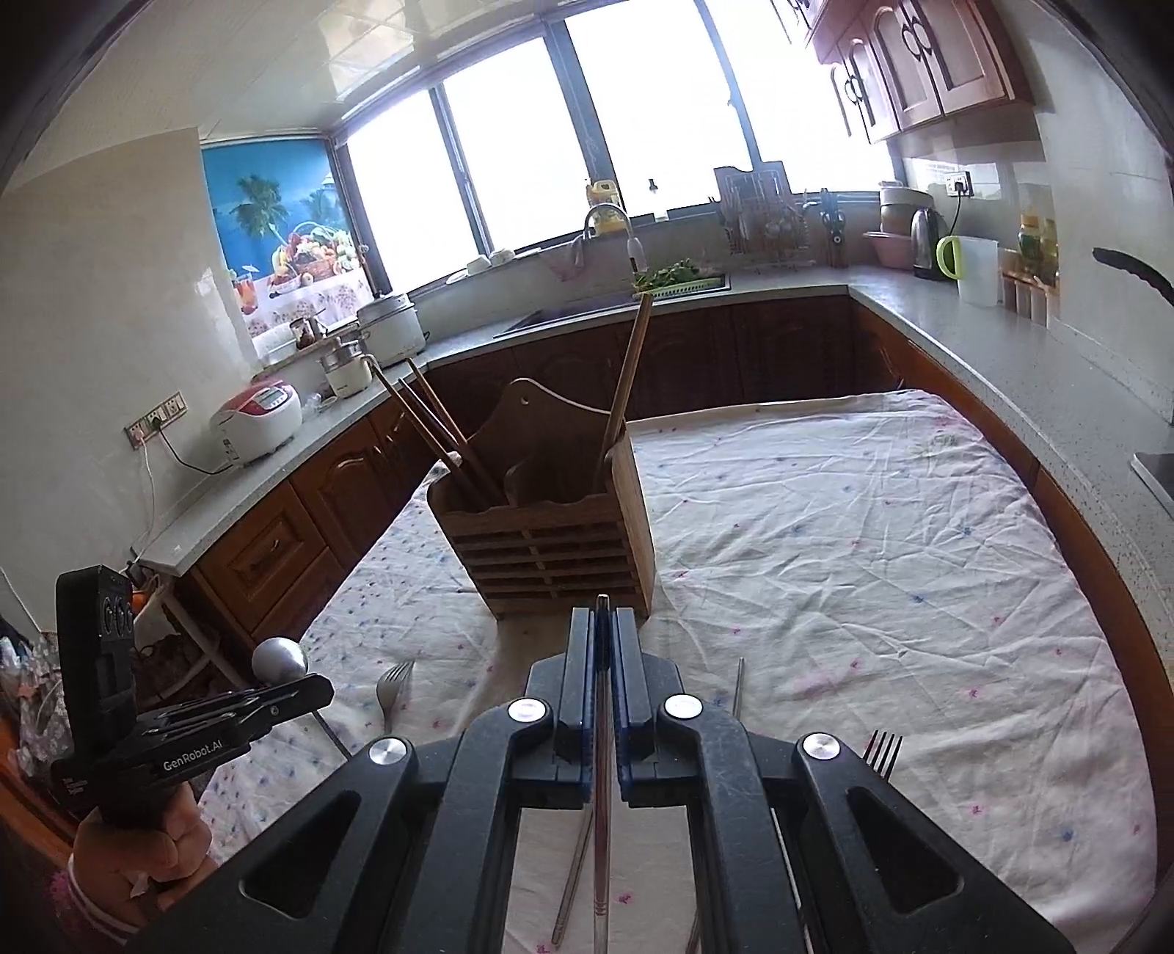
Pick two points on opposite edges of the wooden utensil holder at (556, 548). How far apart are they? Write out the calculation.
True size ≈ 18.2 cm
Edge pixels: (540, 384), (542, 612)
Size in pixels = √((542 − 540)² + (612 − 384)²) = 228 px
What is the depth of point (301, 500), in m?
1.02
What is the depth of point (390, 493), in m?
1.34
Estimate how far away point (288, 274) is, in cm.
151.3
